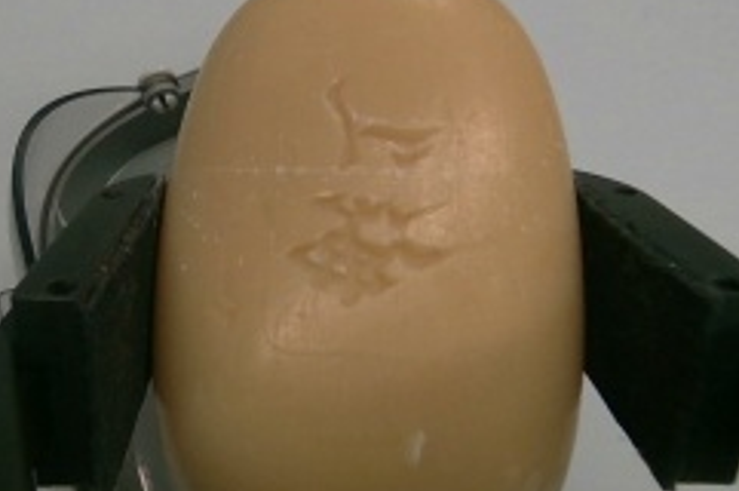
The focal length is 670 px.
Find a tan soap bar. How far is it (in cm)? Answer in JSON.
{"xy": [366, 351], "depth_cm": 7.4}
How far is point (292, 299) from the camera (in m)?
0.077
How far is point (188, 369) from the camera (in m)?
0.079
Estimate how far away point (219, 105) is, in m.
0.090
